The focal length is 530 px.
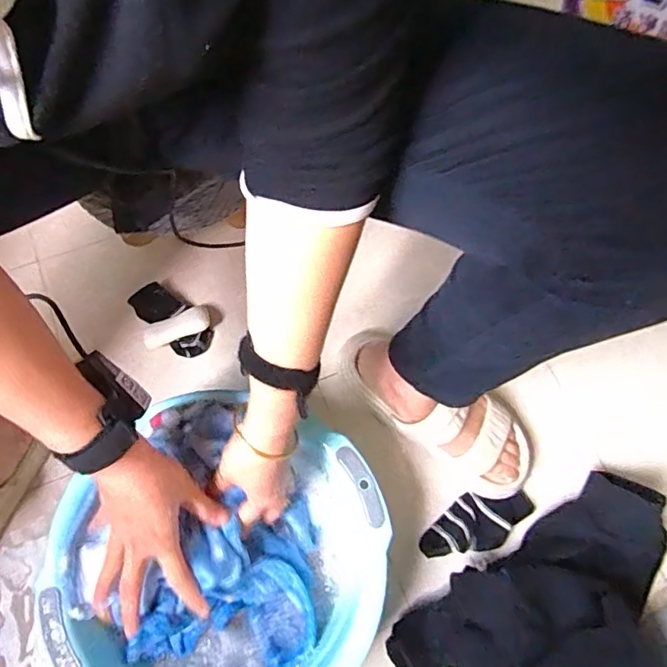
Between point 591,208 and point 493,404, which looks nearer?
point 591,208

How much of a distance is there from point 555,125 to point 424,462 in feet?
1.447

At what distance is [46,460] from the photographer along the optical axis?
0.580 m

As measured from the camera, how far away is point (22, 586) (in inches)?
21.79

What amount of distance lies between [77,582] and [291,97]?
46.2 centimetres

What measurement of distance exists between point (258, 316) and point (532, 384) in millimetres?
434

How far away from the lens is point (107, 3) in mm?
195

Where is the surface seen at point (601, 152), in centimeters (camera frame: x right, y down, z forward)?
(13.2, -9.0, 27.7)

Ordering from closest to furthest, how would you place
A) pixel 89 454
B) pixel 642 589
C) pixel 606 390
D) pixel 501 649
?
pixel 89 454 < pixel 501 649 < pixel 642 589 < pixel 606 390

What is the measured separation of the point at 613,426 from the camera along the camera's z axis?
2.233ft

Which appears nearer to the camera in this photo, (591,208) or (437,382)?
(591,208)

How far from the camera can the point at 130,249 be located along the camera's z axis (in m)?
0.685

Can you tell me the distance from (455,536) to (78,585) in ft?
1.302

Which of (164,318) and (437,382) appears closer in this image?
(437,382)

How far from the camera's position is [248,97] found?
278mm

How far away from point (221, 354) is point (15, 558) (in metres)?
0.328

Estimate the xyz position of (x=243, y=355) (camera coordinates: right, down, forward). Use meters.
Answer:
(-0.072, 0.017, 0.414)

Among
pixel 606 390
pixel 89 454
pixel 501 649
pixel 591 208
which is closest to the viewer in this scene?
pixel 591 208

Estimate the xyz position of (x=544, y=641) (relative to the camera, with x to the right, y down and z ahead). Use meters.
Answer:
(0.197, 0.290, 0.511)

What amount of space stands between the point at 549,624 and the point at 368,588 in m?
0.176

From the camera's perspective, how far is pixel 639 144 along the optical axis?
27.3cm

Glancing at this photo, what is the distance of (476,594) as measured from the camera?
543mm

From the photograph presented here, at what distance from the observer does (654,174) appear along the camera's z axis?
27.2 cm
